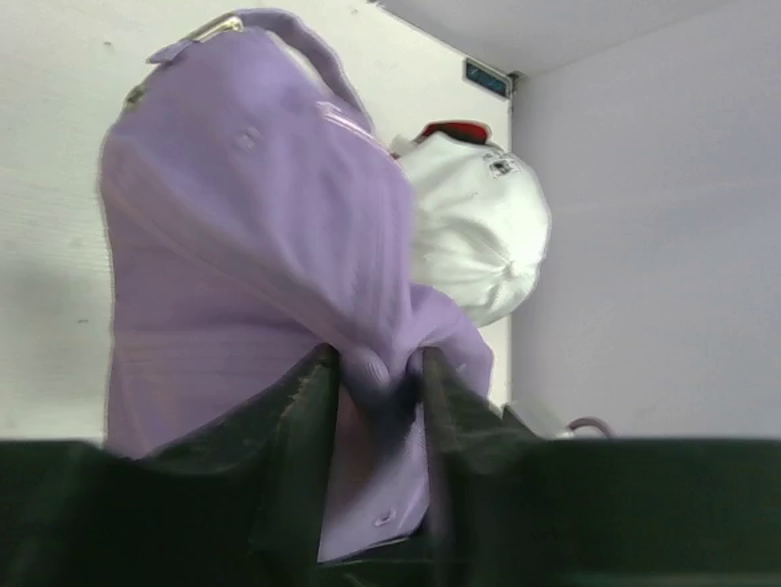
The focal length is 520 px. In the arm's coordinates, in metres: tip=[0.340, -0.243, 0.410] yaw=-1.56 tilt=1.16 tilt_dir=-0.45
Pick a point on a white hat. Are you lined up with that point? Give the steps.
White hat: pixel (483, 212)
Where the gripper would land, going straight down: (379, 357)
Error right in the picture ≈ 0.225 m
Error up in the picture ≈ 0.103 m
Picture right, in the arm's axes = (cos(yaw), sin(yaw)) = (cos(-1.56), sin(-1.56)) = (0.011, -1.000)
Picture up, in the arm's axes = (-sin(yaw), cos(yaw)) = (1.000, 0.011)
Move = error right × picture right + error up × picture up = 0.225 × (0.011, -1.000) + 0.103 × (1.000, 0.011) = (0.105, -0.224) m
Goal = tip + move = (0.340, -0.243) + (0.105, -0.224) = (0.445, -0.467) m
Length of the move = √(0.105² + (-0.224)²) = 0.247 m
Lined up (within 0.02 m)? 0.247 ≥ 0.02, so no
